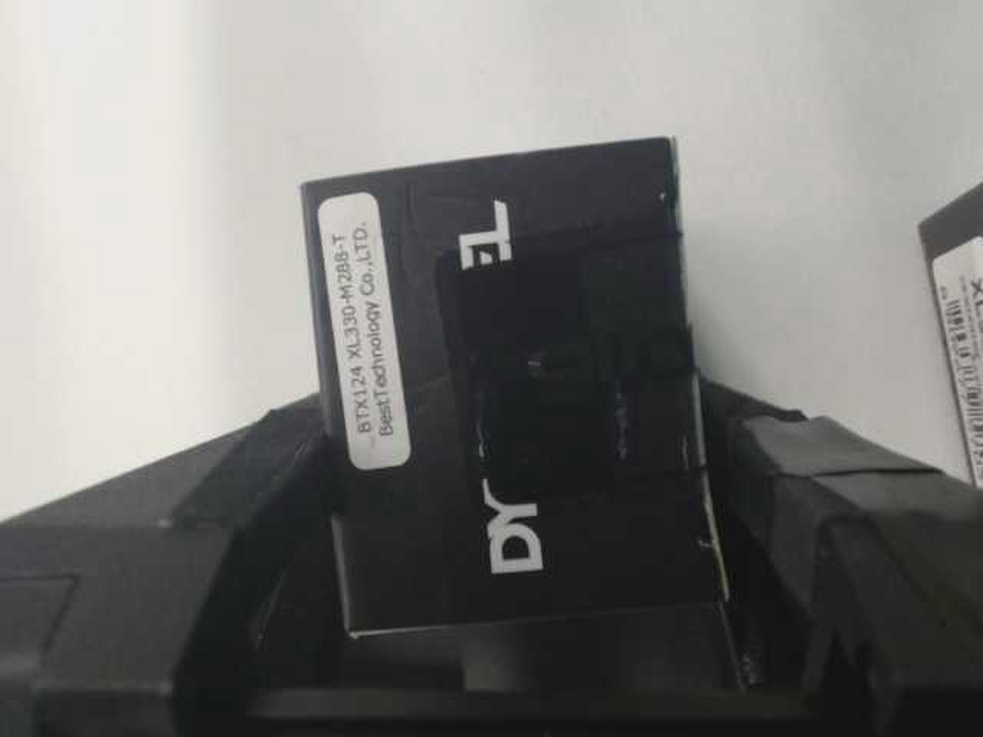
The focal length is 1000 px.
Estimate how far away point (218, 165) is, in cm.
19.5
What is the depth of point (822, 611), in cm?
9.6
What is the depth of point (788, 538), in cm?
10.3
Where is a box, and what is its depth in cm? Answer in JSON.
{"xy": [510, 403], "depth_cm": 11.5}
